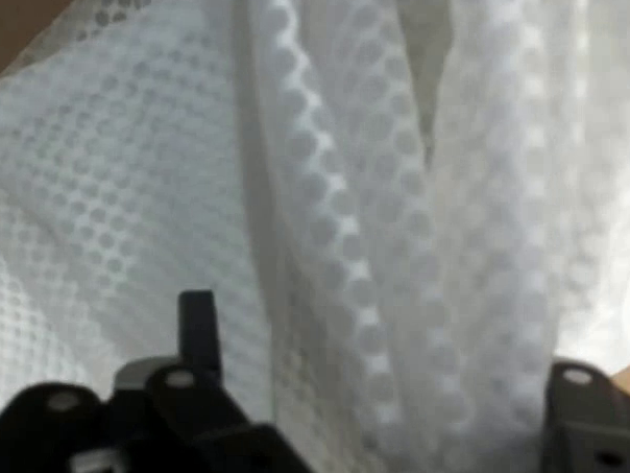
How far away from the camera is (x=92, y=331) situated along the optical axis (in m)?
0.214

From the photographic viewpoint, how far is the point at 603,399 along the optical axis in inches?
5.02

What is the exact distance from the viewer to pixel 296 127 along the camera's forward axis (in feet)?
0.484

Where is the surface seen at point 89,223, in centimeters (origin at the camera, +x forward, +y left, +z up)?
(20.3, 6.2, 0.4)

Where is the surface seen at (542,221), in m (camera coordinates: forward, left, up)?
(0.140, -0.038, 0.002)

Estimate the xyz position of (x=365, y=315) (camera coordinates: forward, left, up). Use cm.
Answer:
(14.2, -0.9, -1.4)

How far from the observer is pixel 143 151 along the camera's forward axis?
20.2 centimetres

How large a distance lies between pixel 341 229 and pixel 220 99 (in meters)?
0.068

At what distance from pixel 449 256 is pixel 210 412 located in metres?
0.054

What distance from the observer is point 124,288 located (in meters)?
0.200

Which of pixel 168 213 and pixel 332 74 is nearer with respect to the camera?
pixel 332 74

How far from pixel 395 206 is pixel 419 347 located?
0.085 ft

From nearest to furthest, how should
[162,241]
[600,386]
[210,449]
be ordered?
[210,449] → [600,386] → [162,241]

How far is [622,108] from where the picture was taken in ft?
0.577

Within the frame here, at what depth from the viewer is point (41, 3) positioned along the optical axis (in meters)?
0.257

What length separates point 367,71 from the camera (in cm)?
14.8

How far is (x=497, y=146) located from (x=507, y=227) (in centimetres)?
1.4

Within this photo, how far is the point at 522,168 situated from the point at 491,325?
28 millimetres

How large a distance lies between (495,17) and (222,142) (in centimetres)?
7.7

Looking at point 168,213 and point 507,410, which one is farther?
point 168,213

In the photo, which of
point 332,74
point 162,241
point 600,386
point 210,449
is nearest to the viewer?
point 210,449

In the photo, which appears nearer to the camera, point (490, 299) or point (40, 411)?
point (40, 411)

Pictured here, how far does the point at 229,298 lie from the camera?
185mm
